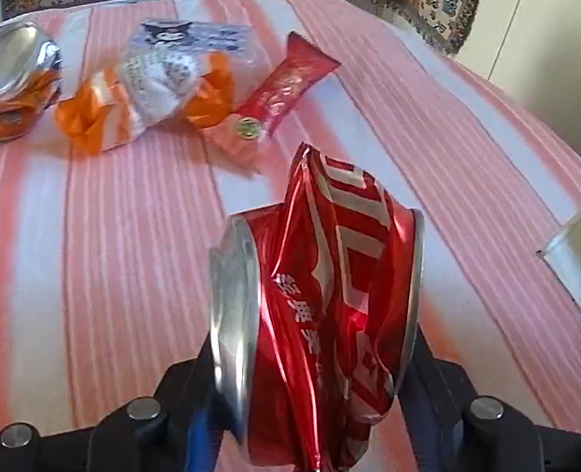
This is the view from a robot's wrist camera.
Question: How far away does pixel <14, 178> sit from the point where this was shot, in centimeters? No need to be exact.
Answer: 20

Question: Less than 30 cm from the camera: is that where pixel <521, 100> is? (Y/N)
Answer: N

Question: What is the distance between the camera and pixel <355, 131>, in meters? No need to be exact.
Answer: 0.26

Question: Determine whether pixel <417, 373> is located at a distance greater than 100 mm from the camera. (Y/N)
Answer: N

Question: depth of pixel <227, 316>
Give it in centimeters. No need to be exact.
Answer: 8

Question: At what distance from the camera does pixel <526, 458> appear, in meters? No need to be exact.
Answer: 0.06

